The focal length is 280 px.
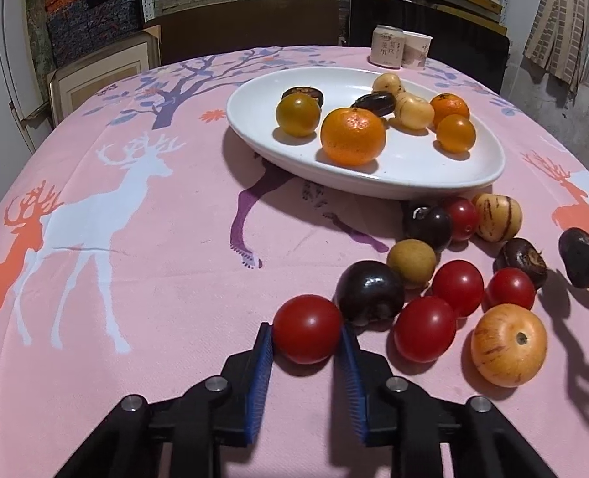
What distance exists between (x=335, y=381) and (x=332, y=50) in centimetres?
64.6

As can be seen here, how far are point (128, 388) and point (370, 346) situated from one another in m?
0.120

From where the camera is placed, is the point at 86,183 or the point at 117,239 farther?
the point at 86,183

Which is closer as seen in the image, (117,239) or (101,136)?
(117,239)

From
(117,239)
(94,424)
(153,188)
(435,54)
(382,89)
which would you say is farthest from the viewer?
(435,54)

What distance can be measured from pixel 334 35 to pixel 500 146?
4.136 feet

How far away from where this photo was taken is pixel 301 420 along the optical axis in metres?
0.100

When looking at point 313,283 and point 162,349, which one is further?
point 313,283

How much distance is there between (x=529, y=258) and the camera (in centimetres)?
13.2

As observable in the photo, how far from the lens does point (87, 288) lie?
13.9cm

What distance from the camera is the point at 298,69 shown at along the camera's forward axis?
0.298 m

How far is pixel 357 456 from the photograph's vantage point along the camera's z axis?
0.088 metres

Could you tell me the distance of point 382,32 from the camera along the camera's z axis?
0.418 meters

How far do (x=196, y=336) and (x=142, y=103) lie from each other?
0.377 m

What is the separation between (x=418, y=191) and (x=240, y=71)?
16.36 inches

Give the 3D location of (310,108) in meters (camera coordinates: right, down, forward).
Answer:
(0.012, -0.105, 0.208)

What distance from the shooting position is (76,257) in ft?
0.506

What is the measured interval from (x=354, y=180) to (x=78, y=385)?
189mm

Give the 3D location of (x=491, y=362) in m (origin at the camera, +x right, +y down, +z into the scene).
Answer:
(0.089, 0.054, 0.094)

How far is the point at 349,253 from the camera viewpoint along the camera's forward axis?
16.1 cm

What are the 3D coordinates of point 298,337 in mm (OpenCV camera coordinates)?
(1, 39, 106)

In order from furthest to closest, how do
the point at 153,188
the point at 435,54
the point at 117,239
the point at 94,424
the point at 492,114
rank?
the point at 435,54
the point at 492,114
the point at 153,188
the point at 117,239
the point at 94,424

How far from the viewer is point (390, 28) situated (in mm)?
411
